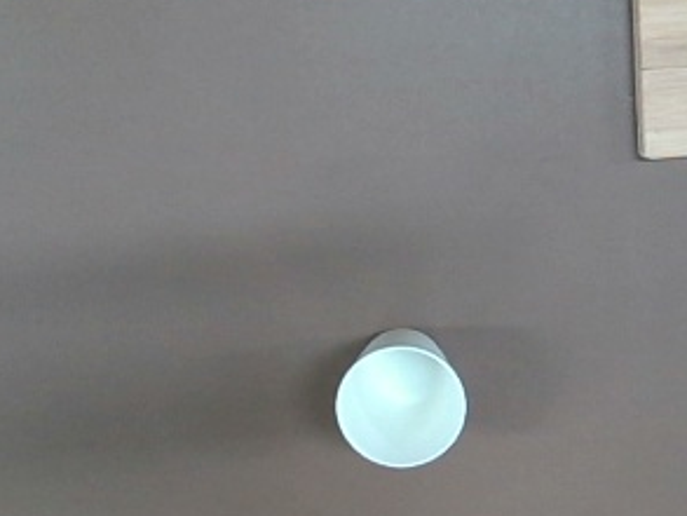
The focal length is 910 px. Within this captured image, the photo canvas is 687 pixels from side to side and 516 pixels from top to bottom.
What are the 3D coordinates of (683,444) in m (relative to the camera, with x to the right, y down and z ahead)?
(0.234, 0.128, 0.606)

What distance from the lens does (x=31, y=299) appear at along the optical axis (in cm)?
62.6

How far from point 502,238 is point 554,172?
0.054 m

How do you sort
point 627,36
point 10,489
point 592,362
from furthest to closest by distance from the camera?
point 10,489
point 592,362
point 627,36

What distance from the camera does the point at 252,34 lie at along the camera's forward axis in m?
0.584

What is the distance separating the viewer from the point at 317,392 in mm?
621

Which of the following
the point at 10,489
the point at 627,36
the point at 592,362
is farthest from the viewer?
the point at 10,489

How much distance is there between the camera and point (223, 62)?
0.588 meters

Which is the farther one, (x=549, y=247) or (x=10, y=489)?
(x=10, y=489)

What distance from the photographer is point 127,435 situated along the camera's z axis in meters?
0.638

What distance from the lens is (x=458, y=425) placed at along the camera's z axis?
0.540m

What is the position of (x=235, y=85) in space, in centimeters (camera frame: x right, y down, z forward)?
(-6.8, -10.9, 59.0)

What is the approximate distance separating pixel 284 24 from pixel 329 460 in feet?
0.961

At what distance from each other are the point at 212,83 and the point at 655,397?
0.360m

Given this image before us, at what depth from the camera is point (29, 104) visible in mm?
603

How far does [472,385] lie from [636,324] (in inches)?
4.61

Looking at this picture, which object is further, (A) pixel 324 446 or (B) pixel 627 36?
(A) pixel 324 446

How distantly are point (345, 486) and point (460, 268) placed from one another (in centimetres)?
17.4

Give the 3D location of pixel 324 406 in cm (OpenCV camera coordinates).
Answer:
(-1.2, 10.3, 62.2)

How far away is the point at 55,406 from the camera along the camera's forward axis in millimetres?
638

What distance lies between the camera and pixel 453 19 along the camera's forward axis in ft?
1.875

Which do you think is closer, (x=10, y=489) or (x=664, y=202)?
(x=664, y=202)
